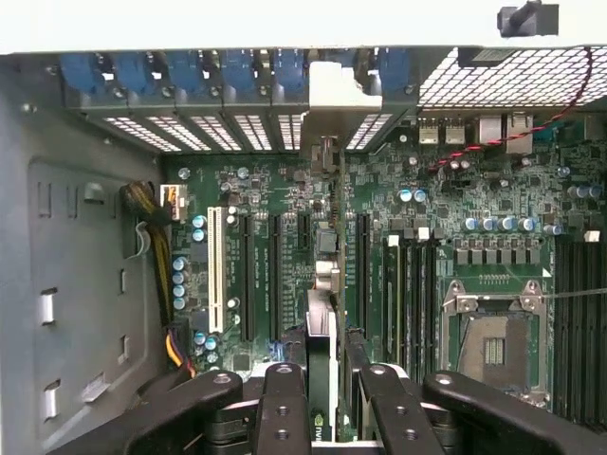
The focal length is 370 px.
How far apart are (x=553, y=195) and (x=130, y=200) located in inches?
10.93

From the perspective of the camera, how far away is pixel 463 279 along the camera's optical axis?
0.867 feet

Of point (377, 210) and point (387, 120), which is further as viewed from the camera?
point (377, 210)

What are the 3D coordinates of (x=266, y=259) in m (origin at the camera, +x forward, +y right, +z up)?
(0.263, -0.026, -0.019)

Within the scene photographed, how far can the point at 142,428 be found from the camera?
0.08m

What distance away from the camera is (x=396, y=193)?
10.34 inches

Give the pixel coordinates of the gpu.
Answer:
(324, 284)

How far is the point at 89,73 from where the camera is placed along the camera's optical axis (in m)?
0.14

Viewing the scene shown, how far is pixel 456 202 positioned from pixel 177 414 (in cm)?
23.4

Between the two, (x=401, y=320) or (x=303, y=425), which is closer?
(x=303, y=425)

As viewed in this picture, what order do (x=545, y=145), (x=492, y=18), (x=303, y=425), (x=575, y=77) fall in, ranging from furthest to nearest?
(x=545, y=145)
(x=575, y=77)
(x=492, y=18)
(x=303, y=425)

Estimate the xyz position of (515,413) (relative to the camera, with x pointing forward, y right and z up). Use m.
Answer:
(0.084, 0.049, -0.041)

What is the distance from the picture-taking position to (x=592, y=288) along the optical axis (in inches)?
10.32

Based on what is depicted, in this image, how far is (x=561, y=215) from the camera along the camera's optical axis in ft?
0.86

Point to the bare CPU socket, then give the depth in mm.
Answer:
(494, 342), 264 mm

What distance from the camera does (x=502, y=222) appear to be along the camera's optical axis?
0.843 ft

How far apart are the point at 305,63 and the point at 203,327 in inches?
7.40

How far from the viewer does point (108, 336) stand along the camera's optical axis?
0.632ft

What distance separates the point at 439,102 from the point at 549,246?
139 mm
